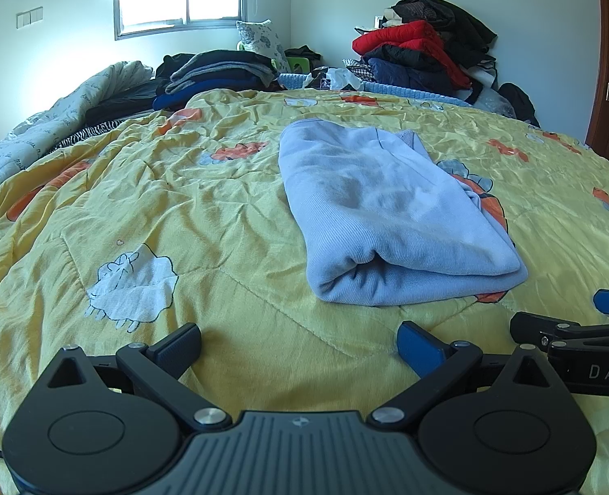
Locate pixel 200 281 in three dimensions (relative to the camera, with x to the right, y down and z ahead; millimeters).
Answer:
(-61, 20, 172)

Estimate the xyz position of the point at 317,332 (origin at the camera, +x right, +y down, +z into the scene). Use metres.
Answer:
(0.006, 0.042, 0.147)

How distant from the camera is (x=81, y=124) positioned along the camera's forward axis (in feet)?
2.056

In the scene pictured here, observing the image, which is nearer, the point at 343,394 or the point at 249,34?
the point at 343,394

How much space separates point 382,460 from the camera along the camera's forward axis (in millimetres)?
44

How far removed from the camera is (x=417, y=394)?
64mm

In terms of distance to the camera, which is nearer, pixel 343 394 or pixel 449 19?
pixel 343 394

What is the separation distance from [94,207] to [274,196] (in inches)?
7.02

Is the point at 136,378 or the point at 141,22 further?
the point at 141,22

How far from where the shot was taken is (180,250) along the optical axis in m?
0.191

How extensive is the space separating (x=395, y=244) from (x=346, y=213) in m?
0.031

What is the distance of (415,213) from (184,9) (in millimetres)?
2333

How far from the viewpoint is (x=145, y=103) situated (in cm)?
67.6

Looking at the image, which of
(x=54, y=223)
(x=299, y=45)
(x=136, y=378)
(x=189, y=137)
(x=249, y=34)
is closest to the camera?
(x=136, y=378)

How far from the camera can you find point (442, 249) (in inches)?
5.82

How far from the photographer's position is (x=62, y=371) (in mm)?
63

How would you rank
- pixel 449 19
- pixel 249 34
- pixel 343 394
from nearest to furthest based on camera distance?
1. pixel 343 394
2. pixel 449 19
3. pixel 249 34

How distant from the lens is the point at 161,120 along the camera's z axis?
56.6 cm

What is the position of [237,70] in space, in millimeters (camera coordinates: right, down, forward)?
(-153, -413, 612)

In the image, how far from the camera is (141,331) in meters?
0.140

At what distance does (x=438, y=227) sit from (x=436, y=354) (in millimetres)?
109

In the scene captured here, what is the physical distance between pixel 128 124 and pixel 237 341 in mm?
600

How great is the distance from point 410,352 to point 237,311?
0.090 m
